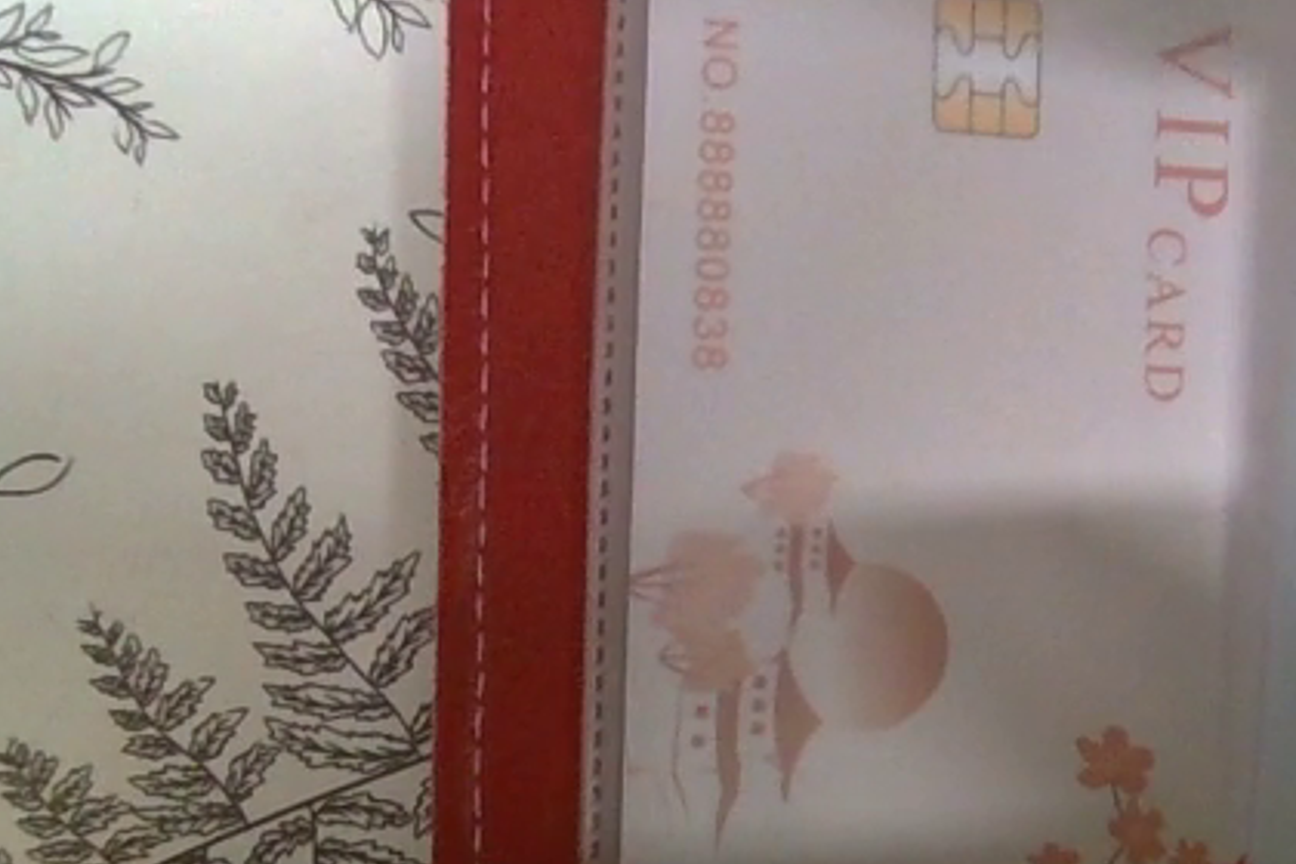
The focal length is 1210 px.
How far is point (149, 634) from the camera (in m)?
0.097
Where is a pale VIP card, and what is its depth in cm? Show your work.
Position in the image: (958, 168)
Edge pixels: (633, 465), (1227, 510)
Apparent span = sqrt((1227 - 633)^2 + (510 - 465)^2) = 596 px
True span: about 4.7 cm
Depth = focal length * true span / apparent span = 1210 * 4.7 / 596 = 9.5 cm
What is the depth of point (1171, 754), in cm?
9.4
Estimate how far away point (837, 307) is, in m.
0.094
